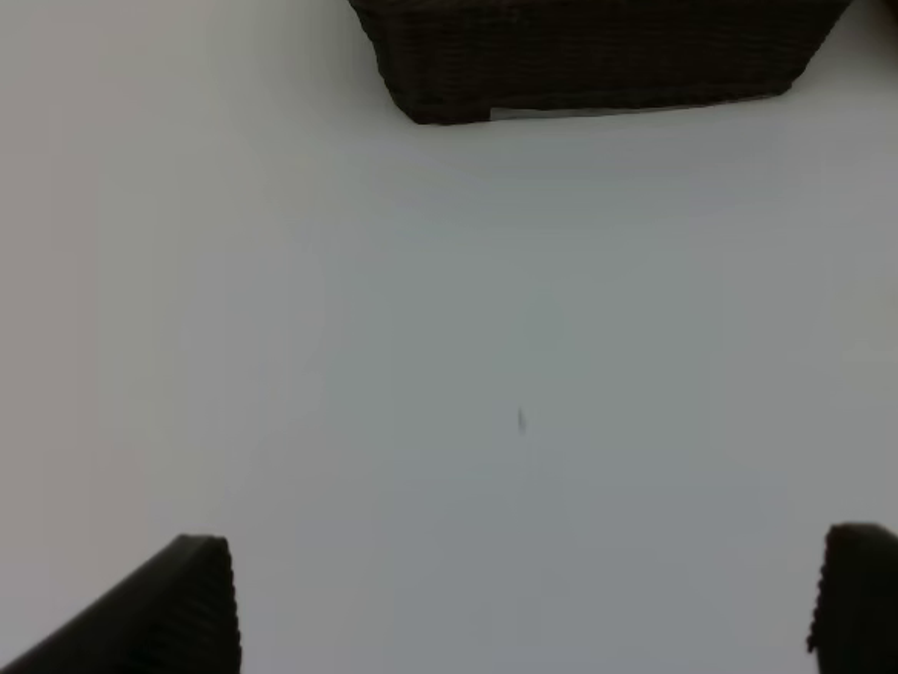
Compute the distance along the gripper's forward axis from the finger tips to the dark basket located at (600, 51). Roughly 41.0 cm.
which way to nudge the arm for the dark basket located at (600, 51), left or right Right.
